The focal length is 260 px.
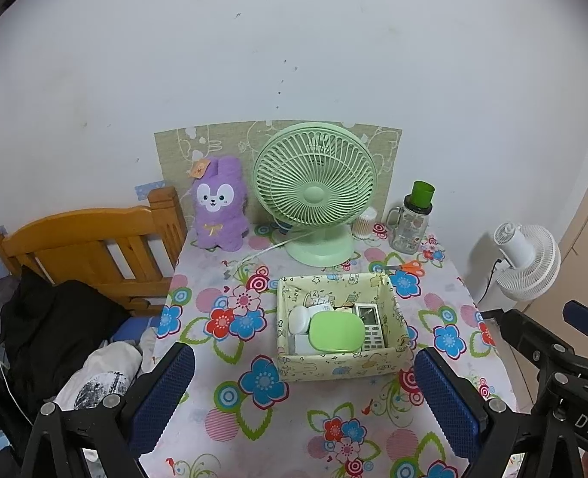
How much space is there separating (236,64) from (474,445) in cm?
62.5

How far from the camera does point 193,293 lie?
0.533 meters

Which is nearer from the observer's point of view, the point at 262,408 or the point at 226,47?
the point at 262,408

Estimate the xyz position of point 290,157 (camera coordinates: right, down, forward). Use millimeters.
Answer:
(-6, -130, 404)

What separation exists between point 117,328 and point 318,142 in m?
0.870

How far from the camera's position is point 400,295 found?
1.753 ft

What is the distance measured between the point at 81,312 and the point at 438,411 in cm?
97.3

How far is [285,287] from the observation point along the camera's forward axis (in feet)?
1.450

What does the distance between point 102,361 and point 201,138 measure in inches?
24.66

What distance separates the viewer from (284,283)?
1.445 ft

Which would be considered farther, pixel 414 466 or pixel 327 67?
pixel 327 67

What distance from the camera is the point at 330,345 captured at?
386mm

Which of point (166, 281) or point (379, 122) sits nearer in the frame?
point (379, 122)

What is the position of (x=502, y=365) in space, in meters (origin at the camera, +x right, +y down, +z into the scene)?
(0.442, 0.251, 0.378)

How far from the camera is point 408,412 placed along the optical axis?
0.336 m

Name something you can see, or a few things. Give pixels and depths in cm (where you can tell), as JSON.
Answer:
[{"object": "white remote", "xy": [371, 326], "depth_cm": 43.2}, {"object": "green oval case", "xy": [336, 333], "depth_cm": 40.1}, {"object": "pale yellow patterned box", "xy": [339, 372], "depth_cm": 36.0}, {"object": "swab pot", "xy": [364, 223], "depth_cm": 65.6}, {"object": "green-lidded glass jar", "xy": [414, 223]}, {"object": "purple plush", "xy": [218, 206], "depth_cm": 57.8}]

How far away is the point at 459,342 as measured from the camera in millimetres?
434

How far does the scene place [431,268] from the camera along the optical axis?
60.0 centimetres
